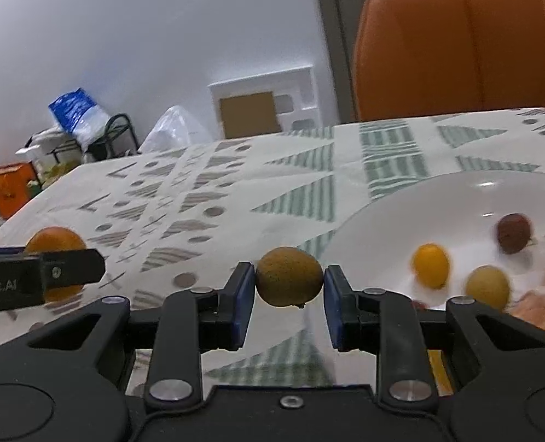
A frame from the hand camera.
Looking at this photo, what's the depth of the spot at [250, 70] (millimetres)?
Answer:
1654
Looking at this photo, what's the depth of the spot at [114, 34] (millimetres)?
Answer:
1672
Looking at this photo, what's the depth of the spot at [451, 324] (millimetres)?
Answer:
83
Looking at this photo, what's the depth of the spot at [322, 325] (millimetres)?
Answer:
187
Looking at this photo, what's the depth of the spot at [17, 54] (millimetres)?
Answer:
1815
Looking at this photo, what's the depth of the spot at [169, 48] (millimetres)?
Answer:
1665
